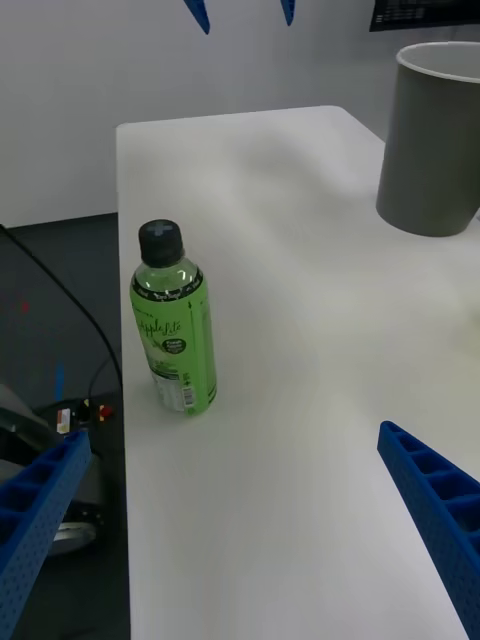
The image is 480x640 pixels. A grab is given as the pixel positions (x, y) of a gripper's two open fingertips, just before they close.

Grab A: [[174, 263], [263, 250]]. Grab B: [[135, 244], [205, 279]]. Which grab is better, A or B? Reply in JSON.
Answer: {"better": "B", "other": "finger_hits_object"}

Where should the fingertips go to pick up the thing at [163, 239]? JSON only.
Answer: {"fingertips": [[117, 280], [213, 265]]}

